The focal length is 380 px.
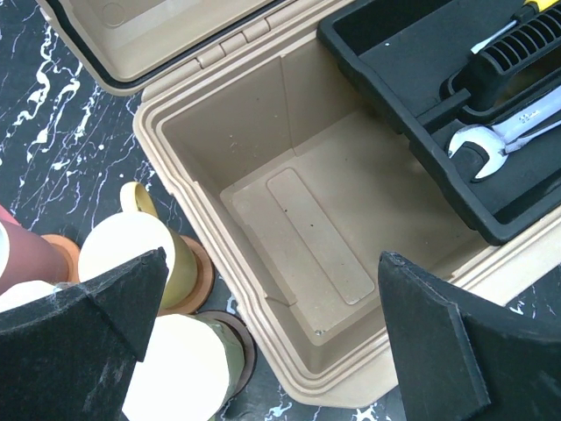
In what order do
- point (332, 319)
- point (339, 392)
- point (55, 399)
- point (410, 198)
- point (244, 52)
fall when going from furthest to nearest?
point (410, 198), point (332, 319), point (244, 52), point (339, 392), point (55, 399)

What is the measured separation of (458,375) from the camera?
7.9cm

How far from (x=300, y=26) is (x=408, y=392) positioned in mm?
259

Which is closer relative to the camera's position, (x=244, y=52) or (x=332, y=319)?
(x=244, y=52)

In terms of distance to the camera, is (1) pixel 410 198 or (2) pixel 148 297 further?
(1) pixel 410 198

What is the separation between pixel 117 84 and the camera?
25.9 centimetres

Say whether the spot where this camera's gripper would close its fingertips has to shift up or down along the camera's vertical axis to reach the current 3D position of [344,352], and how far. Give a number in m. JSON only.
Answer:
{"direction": "down", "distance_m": 0.071}

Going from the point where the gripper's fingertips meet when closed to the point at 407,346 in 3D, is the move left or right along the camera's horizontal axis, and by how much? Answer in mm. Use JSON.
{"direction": "right", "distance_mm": 43}

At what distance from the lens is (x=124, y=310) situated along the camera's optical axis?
112 mm

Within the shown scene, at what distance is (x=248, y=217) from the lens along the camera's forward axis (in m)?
0.421

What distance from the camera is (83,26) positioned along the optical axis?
0.740 feet

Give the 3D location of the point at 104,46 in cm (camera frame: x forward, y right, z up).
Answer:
(25.0, -11.5, 10.7)

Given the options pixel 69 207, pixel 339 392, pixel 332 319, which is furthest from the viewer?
pixel 69 207

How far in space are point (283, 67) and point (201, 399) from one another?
0.836 feet

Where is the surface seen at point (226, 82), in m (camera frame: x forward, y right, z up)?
(0.286, -0.040, 0.096)

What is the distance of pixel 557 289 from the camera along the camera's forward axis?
0.378 meters

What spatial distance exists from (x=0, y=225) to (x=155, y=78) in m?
0.194

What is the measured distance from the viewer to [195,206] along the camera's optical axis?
251mm

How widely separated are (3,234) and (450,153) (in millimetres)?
375

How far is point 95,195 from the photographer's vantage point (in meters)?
0.448

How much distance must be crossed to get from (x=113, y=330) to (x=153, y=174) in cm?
36.8

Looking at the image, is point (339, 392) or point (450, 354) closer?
point (450, 354)

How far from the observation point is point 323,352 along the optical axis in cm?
31.6

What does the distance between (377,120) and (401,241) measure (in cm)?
14.3

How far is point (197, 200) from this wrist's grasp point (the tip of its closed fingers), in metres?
0.118

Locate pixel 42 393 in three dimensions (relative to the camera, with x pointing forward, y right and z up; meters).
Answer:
(0.075, -0.047, -0.036)

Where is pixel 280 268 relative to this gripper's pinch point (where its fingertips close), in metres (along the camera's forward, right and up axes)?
(0.253, 0.005, -0.043)
